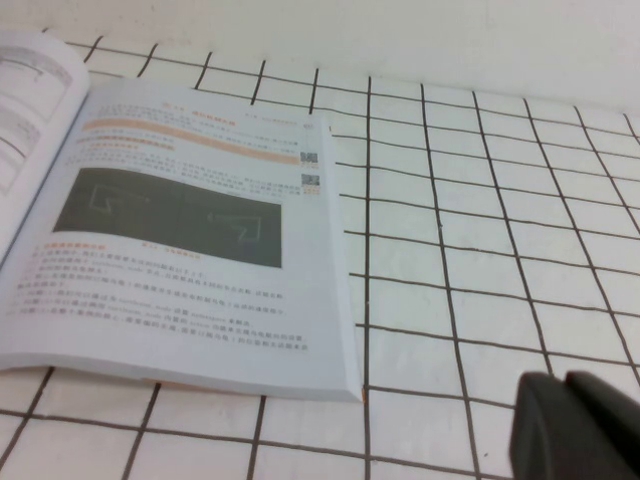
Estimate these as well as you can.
Operator: Which has the larger distance to the camera, the book seen at (179, 251) or the surface at (298, 461)?
Robot: the book seen at (179, 251)
Operator: Can you tell me whether the tablecloth seen at (480, 251) or the surface at (507, 168) is closer to the camera?
Robot: the tablecloth seen at (480, 251)
Operator: Farther one, the surface at (135, 168) or the surface at (318, 16)?
Robot: the surface at (318, 16)
Operator: What's the range from the camera to the surface at (467, 172)? I need it in cm.
Robot: 46.5 centimetres
Operator: What's the depth of the surface at (131, 80) in this frame? I need it in cm.
Robot: 47.5 centimetres
Operator: Work out how far the surface at (451, 23) is from the camera's viewpoint. I need it in cm.
Robot: 53.3 centimetres
Operator: how far apart the tablecloth seen at (480, 251) and the book seen at (179, 251)
I need it in cm.
Robot: 19.2 centimetres
